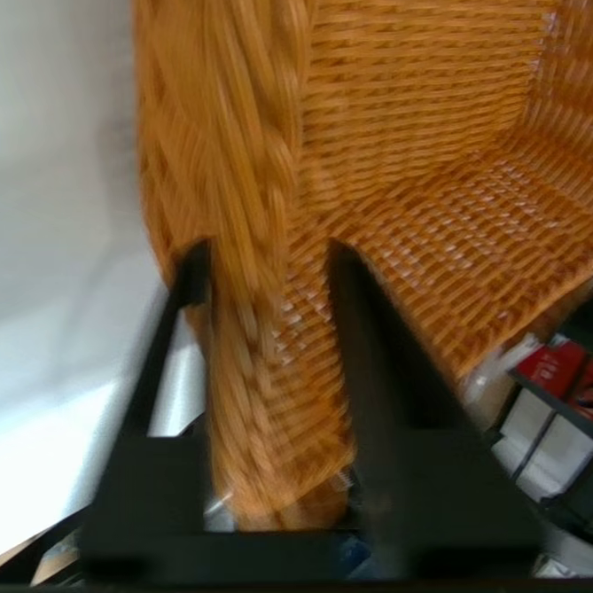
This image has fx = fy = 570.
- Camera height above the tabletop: 162 millimetres
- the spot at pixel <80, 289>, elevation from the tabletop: 0 millimetres
